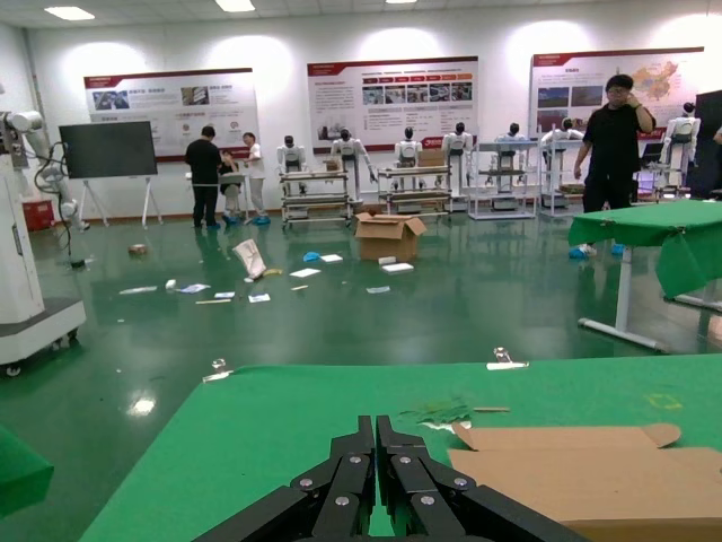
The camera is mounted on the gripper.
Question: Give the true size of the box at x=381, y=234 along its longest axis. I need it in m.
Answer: ~0.58 m

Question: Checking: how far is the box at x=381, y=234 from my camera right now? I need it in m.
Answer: ~4.15 m

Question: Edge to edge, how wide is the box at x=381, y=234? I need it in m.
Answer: ~0.39 m

